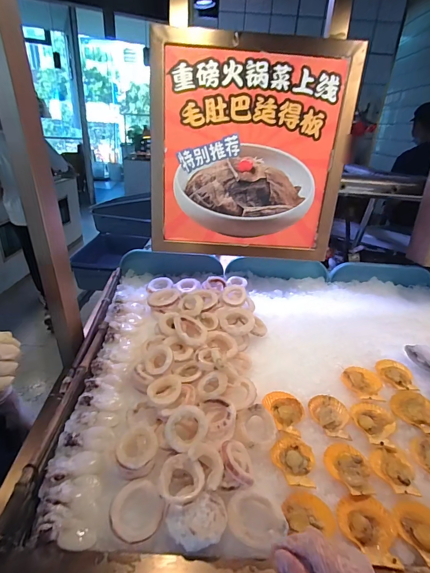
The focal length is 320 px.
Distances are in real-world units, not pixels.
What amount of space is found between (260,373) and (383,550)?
267mm

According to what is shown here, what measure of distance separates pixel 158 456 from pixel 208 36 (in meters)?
0.63

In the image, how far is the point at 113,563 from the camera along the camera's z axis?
1.149ft

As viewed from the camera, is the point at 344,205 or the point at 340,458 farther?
the point at 344,205

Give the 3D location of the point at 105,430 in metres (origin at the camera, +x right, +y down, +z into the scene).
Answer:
(-0.158, 0.207, 0.464)

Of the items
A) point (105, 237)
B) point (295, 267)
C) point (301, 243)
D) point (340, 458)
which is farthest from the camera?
point (105, 237)

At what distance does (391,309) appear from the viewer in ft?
2.27

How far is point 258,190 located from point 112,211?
168.7cm

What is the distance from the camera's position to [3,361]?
0.39 m

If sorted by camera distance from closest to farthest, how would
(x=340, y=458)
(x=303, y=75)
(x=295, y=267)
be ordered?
(x=340, y=458), (x=303, y=75), (x=295, y=267)

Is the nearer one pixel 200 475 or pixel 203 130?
pixel 200 475

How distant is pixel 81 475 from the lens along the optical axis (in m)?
0.41

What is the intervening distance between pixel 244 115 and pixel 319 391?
0.48 metres

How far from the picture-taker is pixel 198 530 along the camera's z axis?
0.36 meters

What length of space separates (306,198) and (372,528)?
50.8 cm

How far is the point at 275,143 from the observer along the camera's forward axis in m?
0.57

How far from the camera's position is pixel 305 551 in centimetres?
28.8

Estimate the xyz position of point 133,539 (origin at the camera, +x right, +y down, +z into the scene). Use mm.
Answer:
(-93, 287, 364)

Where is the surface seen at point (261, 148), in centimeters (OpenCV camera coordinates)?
(8.3, -24.5, 57.2)

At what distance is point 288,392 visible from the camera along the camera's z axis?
1.736 ft

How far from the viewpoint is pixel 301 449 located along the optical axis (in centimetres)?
45.6

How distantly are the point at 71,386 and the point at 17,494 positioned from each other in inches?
5.98
